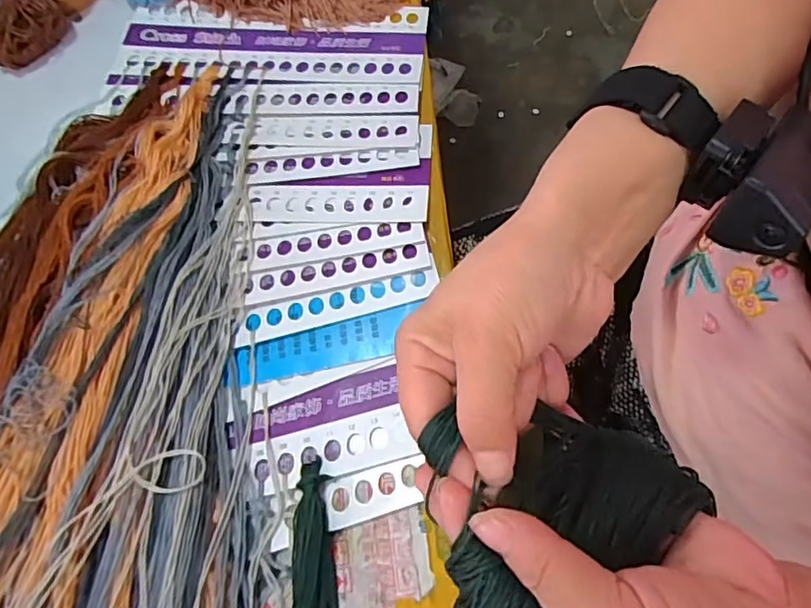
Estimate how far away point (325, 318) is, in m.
0.35
